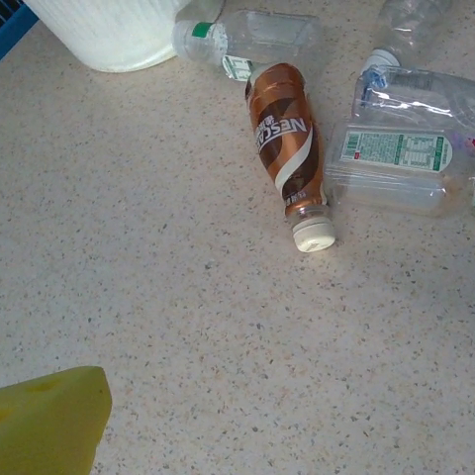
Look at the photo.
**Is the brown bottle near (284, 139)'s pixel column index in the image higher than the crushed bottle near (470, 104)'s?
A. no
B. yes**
A

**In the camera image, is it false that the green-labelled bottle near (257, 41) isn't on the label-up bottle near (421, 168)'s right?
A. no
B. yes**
A

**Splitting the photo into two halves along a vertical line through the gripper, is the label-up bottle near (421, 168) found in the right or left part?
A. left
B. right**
B

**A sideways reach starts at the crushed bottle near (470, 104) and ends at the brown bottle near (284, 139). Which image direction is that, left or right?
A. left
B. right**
A

